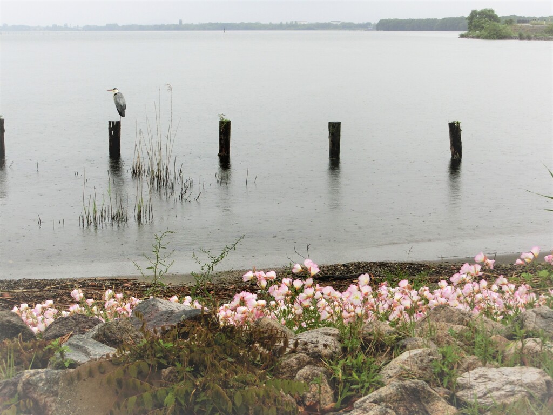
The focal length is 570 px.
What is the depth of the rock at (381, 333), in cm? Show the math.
Edges: (359, 332), (397, 332)
Physical span ~ 25.7 cm
Span in pixels = 397 - 359 = 38 px
Distance from the camera = focal length * physical span / span in pixels = 570 * 25.7 / 38 = 385.5 cm
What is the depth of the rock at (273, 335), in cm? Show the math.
Edges: (251, 326), (294, 341)
Physical span ~ 29.1 cm
Span in pixels = sqrt((294 - 251)**2 + (341 - 326)**2) = 46 px
Distance from the camera = focal length * physical span / span in pixels = 570 * 29.1 / 46 = 360.6 cm
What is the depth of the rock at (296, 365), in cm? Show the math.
Edges: (277, 376), (312, 357)
Physical span ~ 23.9 cm
Span in pixels = sqrt((312 - 277)**2 + (376 - 357)**2) = 40 px
Distance from the camera = focal length * physical span / span in pixels = 570 * 23.9 / 40 = 340.6 cm
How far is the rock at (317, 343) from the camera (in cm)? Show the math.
Edges: (294, 343), (340, 343)
Physical span ~ 29.5 cm
Span in pixels = 340 - 294 = 46 px
Distance from the camera = focal length * physical span / span in pixels = 570 * 29.5 / 46 = 365.5 cm
